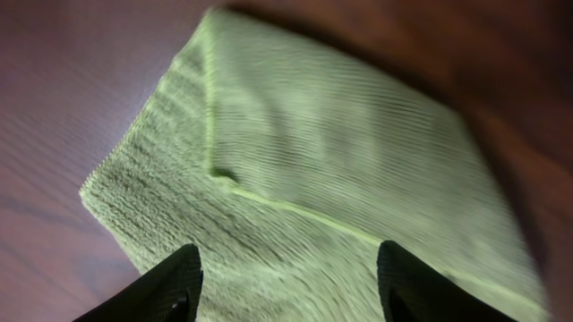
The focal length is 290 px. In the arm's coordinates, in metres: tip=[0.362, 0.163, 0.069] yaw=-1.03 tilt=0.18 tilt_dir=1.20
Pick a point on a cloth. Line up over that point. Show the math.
Cloth: pixel (287, 161)
Spot straight below the gripper: (299, 180)
Gap right in the picture: about -0.007 m
Gap up in the picture: about 0.012 m
Picture right, in the arm's axes = (cos(yaw), sin(yaw)) = (cos(-1.03), sin(-1.03)) = (0.515, -0.857)
Picture up, in the arm's axes = (-sin(yaw), cos(yaw)) = (0.857, 0.515)
Move = gap right * picture right + gap up * picture up = -0.007 * (0.515, -0.857) + 0.012 * (0.857, 0.515) = (0.007, 0.012) m
Goal = tip + move = (0.362, 0.163) + (0.007, 0.012) = (0.369, 0.175) m
Length of the move = sqrt(0.007^2 + 0.012^2) = 0.014 m
Lined up before moving (within 0.02 m)? 0.014 < 0.02, so yes
